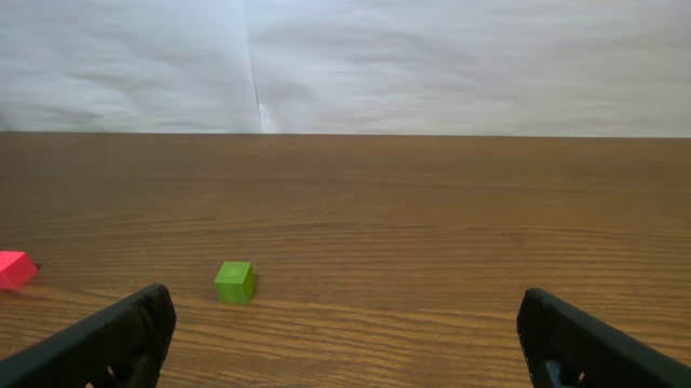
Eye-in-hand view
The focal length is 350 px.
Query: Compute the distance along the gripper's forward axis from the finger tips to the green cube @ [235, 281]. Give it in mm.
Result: I'd say 162 mm.
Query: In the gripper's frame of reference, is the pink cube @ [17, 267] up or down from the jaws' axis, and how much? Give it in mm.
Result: The TCP, moving up or down in gripper coordinates to center on the pink cube @ [17, 267], needs to go 151 mm down.
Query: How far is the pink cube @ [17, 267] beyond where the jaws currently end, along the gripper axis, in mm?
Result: The pink cube @ [17, 267] is 192 mm ahead.
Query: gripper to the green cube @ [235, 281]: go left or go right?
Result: Confirmed: left.
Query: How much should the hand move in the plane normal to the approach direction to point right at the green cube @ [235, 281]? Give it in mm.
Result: It's 98 mm to the left and 138 mm down in the gripper's frame.
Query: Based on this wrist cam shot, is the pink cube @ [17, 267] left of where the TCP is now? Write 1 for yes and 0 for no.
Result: 1
